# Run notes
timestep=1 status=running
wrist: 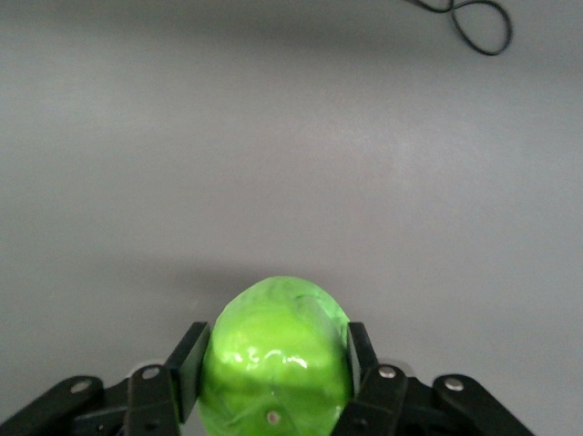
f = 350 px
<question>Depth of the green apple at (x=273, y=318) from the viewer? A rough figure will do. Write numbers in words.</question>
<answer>Fourteen centimetres</answer>
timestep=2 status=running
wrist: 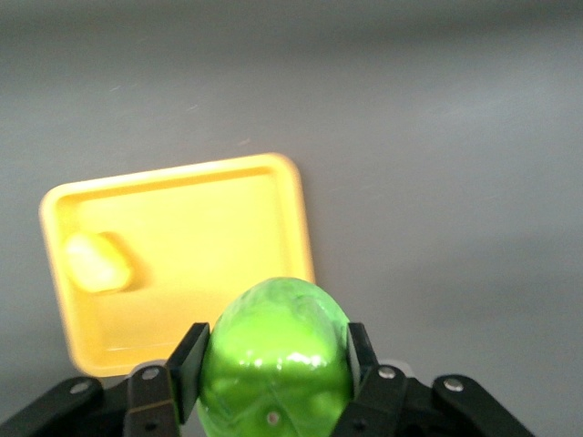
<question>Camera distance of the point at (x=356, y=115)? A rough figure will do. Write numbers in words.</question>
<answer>Forty-five centimetres</answer>
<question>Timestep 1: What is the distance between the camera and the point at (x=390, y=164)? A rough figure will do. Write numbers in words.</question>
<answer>Thirty-nine centimetres</answer>
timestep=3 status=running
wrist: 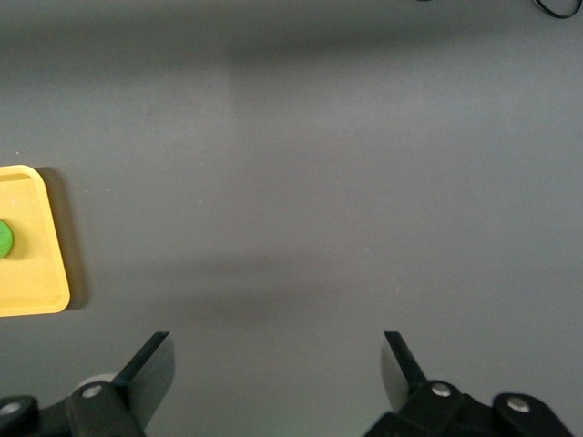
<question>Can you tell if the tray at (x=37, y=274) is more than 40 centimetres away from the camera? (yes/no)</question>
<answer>Yes</answer>
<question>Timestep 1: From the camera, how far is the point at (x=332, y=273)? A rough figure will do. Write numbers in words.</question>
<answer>Forty centimetres</answer>
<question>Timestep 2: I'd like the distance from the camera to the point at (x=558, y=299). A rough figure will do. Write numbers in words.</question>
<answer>Forty-seven centimetres</answer>
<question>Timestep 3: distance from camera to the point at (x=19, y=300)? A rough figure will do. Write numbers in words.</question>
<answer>Sixty-five centimetres</answer>
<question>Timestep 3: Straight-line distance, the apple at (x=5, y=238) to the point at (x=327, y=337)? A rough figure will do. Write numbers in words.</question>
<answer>Sixty centimetres</answer>
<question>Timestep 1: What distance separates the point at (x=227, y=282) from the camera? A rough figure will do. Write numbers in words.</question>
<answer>Forty-one centimetres</answer>
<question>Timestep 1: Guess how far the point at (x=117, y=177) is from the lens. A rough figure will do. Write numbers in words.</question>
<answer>Forty-one centimetres</answer>
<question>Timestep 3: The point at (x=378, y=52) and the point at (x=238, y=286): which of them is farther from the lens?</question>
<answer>The point at (x=238, y=286)</answer>
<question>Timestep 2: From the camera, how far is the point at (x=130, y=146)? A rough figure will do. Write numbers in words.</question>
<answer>Forty-six centimetres</answer>
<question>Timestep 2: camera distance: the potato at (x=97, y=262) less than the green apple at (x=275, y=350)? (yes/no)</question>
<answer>No</answer>
